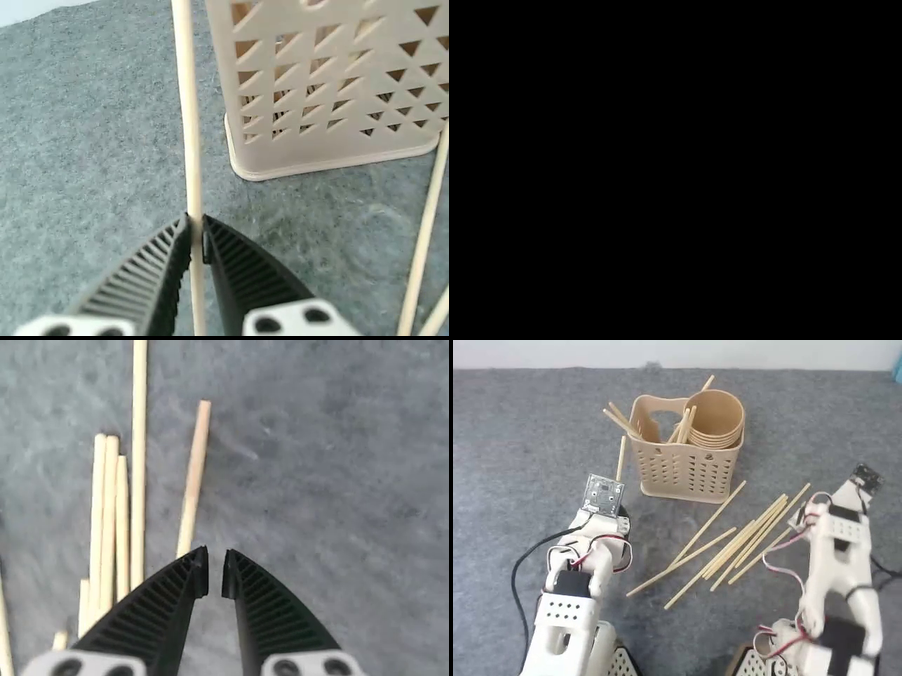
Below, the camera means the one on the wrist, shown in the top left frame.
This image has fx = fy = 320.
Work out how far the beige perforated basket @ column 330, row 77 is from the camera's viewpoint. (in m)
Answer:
0.152
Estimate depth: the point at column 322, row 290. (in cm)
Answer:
18.6
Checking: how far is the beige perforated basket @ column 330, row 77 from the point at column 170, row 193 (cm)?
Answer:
13.4
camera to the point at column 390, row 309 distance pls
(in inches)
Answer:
7.1
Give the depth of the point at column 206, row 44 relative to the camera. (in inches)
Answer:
10.9
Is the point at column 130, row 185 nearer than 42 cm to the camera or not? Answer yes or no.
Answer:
Yes
